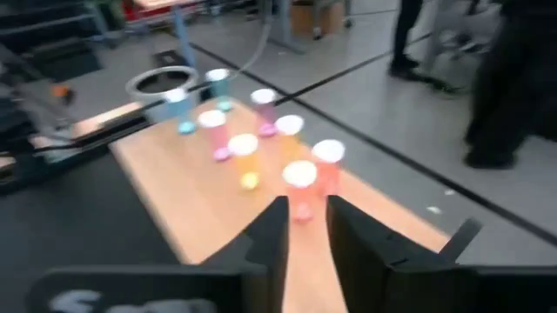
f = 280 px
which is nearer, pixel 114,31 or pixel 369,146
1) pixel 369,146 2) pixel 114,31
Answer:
1
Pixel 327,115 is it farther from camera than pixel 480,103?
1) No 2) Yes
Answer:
2
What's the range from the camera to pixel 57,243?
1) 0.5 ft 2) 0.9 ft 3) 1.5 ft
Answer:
3
